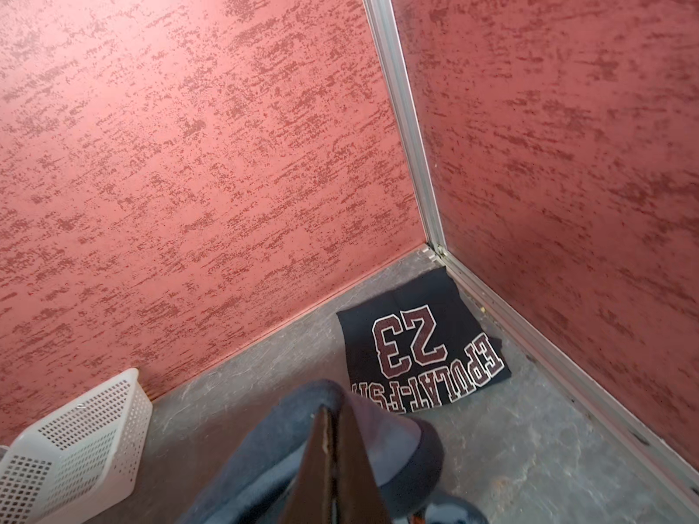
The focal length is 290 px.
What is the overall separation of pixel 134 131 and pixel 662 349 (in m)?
0.756

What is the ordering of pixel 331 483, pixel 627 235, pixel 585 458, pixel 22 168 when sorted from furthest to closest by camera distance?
pixel 22 168, pixel 585 458, pixel 627 235, pixel 331 483

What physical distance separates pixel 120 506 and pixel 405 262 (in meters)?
0.765

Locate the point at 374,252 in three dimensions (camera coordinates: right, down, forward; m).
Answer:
(0.059, -0.023, 0.742)

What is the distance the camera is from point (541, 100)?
0.314 metres

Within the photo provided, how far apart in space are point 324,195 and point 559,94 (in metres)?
0.420

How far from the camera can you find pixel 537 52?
29.0 centimetres

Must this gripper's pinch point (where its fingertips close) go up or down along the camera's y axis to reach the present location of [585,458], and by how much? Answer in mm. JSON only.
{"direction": "down", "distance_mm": 178}

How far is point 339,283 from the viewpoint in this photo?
758mm

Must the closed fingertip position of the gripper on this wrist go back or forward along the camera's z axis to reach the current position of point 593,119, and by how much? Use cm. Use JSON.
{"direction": "forward", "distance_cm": 18.2}

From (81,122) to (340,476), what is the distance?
0.611m

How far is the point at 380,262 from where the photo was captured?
0.765m

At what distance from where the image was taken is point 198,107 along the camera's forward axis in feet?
1.552

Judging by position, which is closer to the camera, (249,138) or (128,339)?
(249,138)

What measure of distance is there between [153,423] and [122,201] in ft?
1.638

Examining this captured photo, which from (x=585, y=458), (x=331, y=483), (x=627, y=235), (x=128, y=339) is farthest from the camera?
(x=128, y=339)

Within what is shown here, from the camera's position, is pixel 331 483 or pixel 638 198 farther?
pixel 638 198

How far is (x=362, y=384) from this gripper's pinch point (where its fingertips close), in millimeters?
450

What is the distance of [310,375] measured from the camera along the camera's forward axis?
614 millimetres

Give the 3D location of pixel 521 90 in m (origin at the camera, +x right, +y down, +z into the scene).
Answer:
(0.185, -0.174, 0.328)

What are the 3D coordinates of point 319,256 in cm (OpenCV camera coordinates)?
(-7.5, -1.4, 69.7)

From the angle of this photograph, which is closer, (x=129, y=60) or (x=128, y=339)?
(x=129, y=60)

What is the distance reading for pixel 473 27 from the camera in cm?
34.4

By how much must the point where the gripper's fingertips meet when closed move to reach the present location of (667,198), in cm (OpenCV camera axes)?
(26.6, -9.7, 16.3)

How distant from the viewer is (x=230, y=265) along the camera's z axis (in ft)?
2.087

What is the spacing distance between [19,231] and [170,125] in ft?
1.054

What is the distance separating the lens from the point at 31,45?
37.1 cm
